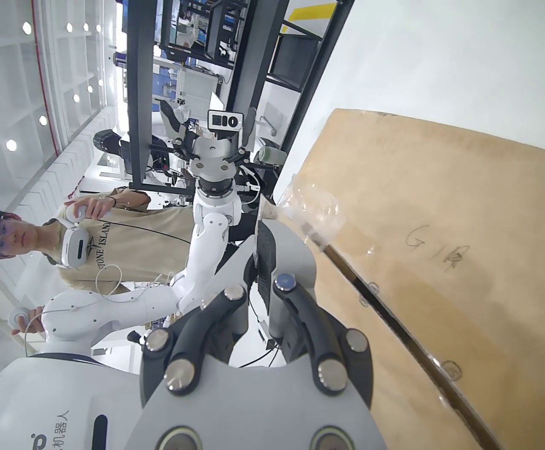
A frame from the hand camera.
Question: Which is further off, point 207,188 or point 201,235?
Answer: Point 201,235.

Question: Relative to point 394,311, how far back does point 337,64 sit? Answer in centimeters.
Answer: Around 30.0cm.

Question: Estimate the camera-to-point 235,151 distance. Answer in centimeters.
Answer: Around 30.3cm.

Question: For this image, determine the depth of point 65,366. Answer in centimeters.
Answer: Around 31.7cm.

